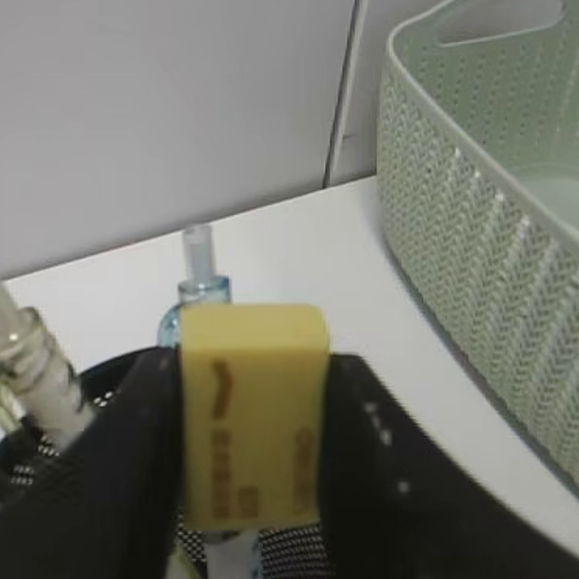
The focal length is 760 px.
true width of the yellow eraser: 19mm.
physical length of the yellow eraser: 33mm.
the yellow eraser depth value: 107mm.
